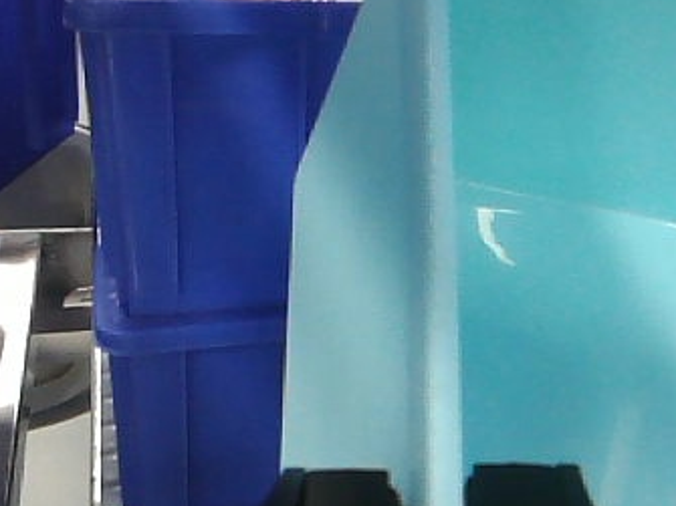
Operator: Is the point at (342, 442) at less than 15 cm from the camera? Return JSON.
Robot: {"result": false}
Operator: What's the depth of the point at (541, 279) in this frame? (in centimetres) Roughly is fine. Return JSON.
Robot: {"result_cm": 25}
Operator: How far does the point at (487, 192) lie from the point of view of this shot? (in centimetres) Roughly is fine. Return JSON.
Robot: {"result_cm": 25}
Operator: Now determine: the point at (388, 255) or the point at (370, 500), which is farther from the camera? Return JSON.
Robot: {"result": "point at (388, 255)"}
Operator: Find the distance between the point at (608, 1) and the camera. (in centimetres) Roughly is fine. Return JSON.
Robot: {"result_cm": 23}
